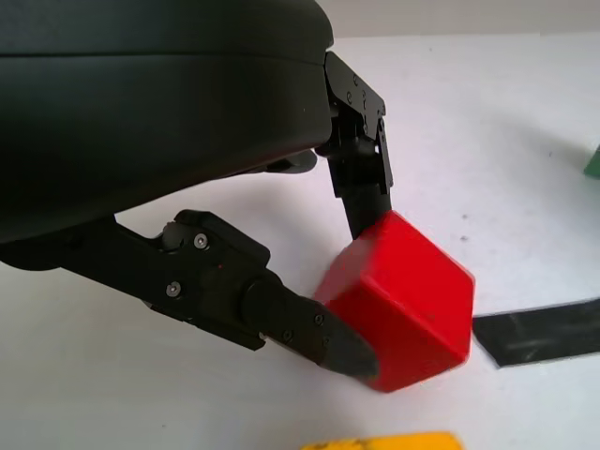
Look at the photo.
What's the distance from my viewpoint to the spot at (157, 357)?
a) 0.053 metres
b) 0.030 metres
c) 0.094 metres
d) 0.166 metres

d) 0.166 metres

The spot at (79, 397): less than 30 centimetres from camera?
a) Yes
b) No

a) Yes

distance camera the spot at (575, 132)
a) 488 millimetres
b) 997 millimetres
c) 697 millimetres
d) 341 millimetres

d) 341 millimetres

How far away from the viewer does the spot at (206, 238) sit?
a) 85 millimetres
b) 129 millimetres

a) 85 millimetres

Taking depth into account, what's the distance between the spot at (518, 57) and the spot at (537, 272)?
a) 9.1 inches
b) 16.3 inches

b) 16.3 inches

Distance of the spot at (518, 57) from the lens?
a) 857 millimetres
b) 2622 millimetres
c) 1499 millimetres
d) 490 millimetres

d) 490 millimetres

